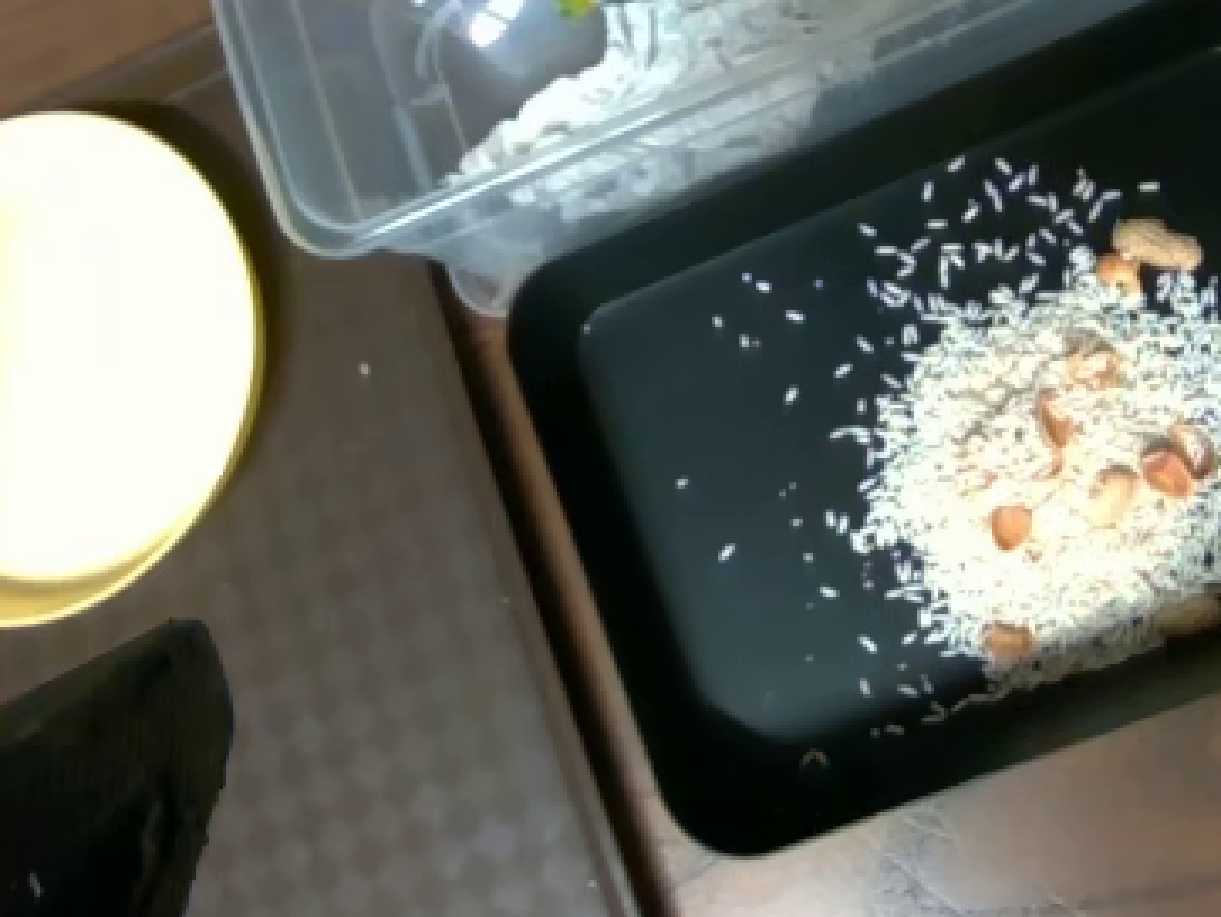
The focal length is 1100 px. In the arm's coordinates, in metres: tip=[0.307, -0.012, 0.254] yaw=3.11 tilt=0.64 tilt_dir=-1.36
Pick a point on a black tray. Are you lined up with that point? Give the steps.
Black tray: at (1161, 96)
Where the gripper would land if lowered vertically: (898, 584)
Gap right in the picture ≈ 0.089 m
Gap up in the picture ≈ 0.158 m
Picture right, in the arm's axes = (cos(yaw), sin(yaw)) = (cos(3.11), sin(3.11)) = (-1.000, 0.032)
Picture up, in the arm's axes = (-sin(yaw), cos(yaw)) = (-0.032, -1.000)
Move = gap right * picture right + gap up * picture up = 0.089 * (-1.000, 0.032) + 0.158 * (-0.032, -1.000) = (-0.094, -0.155) m
Goal = tip + move = (0.307, -0.012) + (-0.094, -0.155) = (0.213, -0.167) m
Length of the move = sqrt((-0.094)^2 + (-0.155)^2) = 0.181 m
Lined up (within 0.02 m)? 0.181 >= 0.02, so no
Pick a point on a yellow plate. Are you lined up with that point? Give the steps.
Yellow plate: at (32, 372)
Where the gripper would land if lowered vertically: (898, 584)
Gap right in the picture ≈ -0.324 m
Gap up in the picture ≈ 0.072 m
Picture right, in the arm's axes = (cos(yaw), sin(yaw)) = (cos(3.11), sin(3.11)) = (-1.000, 0.032)
Picture up, in the arm's axes = (-sin(yaw), cos(yaw)) = (-0.032, -1.000)
Move = gap right * picture right + gap up * picture up = -0.324 * (-1.000, 0.032) + 0.072 * (-0.032, -1.000) = (0.322, -0.082) m
Goal = tip + move = (0.307, -0.012) + (0.322, -0.082) = (0.629, -0.094) m
Length of the move = sqrt(0.322^2 + (-0.082)^2) = 0.332 m
Lined up (within 0.02 m)? 0.332 >= 0.02, so no
